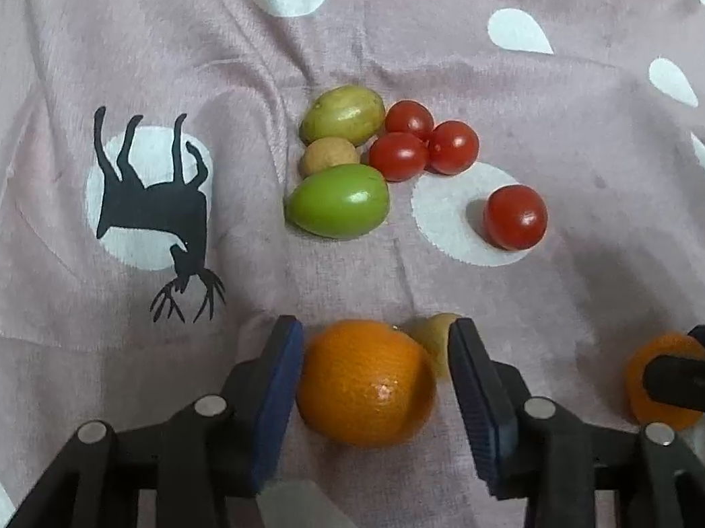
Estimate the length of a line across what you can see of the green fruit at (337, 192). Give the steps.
True span ≈ 3.2 cm
Edge pixels: (337, 166), (337, 239)
Span in the image = 239 - 166 = 73 px
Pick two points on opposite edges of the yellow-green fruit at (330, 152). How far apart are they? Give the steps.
True span ≈ 2.7 cm
Edge pixels: (301, 161), (353, 146)
Span in the image = sqrt((353 - 301)^2 + (161 - 146)^2) = 54 px
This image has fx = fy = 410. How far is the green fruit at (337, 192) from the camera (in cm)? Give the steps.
Depth = focal length * true span / span in the image = 410 * 3.2 / 73 = 18.0 cm
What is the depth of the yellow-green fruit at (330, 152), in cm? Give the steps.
Depth = focal length * true span / span in the image = 410 * 2.7 / 54 = 20.5 cm
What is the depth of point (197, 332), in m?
0.154
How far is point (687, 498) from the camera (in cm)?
4.7
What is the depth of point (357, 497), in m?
0.115
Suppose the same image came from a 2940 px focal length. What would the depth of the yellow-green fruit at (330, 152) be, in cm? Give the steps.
Depth = focal length * true span / span in the image = 2940 * 2.7 / 54 = 147.0 cm
